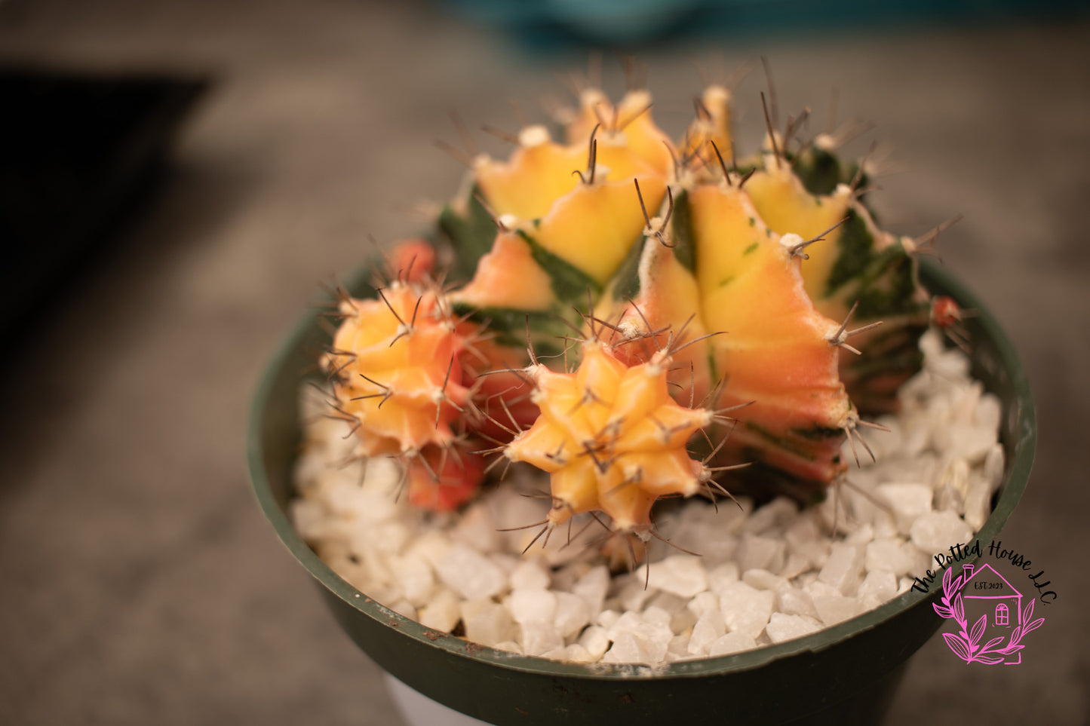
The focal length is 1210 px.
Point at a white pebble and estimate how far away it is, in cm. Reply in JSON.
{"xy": [470, 574], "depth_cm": 17.7}
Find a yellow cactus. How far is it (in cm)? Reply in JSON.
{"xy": [610, 438], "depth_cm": 13.9}
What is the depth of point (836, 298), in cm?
16.5
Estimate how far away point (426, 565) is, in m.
0.181
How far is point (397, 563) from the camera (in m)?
0.182
